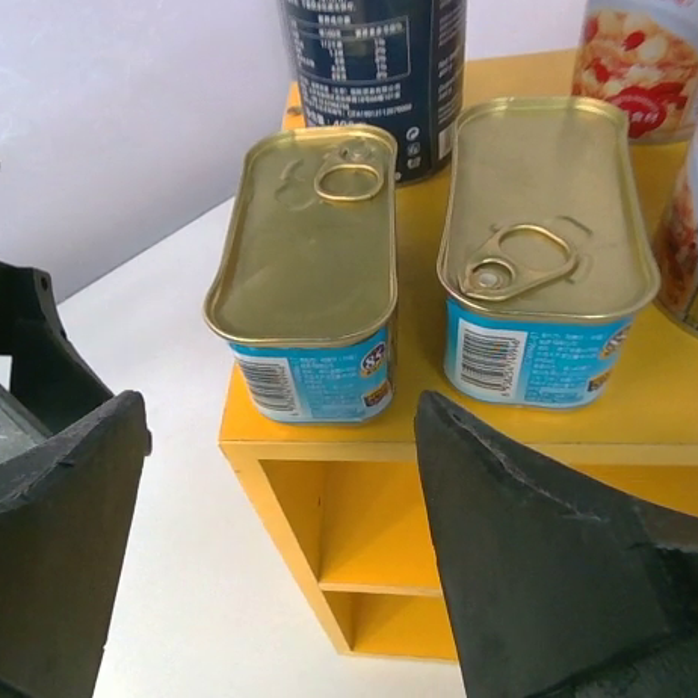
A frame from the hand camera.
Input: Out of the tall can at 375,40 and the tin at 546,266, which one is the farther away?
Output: The tall can
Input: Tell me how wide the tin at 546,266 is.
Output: 5.5 cm
